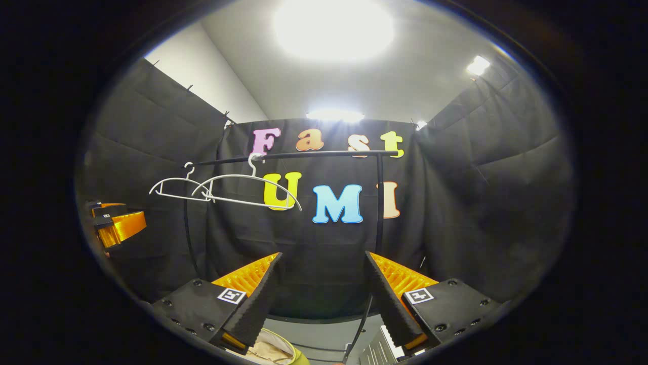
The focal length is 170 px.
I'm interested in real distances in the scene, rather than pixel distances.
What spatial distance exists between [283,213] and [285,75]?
2277 millimetres

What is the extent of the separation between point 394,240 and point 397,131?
101.8 centimetres

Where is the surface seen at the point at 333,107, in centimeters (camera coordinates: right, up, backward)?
(14.5, 163.6, -264.8)

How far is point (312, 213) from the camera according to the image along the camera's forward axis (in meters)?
1.098

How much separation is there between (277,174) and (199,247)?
0.923 metres

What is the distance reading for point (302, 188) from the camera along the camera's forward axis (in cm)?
116.7

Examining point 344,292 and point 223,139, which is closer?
point 344,292

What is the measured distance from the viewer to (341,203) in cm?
112.3

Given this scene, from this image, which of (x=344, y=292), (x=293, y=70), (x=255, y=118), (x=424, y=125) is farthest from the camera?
(x=255, y=118)

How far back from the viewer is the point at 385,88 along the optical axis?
2039 millimetres

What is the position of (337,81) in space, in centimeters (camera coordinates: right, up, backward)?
(18.4, 183.1, -201.4)

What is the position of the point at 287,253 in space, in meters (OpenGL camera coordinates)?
(-0.260, -0.518, -1.002)

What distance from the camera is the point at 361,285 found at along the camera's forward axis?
0.915 metres

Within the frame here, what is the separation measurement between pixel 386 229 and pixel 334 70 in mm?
2382

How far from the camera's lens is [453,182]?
2.473 ft

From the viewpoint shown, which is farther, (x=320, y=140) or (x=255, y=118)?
(x=255, y=118)

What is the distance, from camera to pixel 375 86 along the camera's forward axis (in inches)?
80.65

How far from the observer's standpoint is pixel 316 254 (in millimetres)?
999

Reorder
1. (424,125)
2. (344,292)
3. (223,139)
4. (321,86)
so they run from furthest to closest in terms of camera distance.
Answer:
(321,86), (223,139), (424,125), (344,292)

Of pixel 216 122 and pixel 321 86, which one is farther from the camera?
pixel 321 86

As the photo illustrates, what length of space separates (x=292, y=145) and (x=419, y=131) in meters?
1.090

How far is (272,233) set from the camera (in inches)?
40.88

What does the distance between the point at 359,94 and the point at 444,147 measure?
2.052 meters
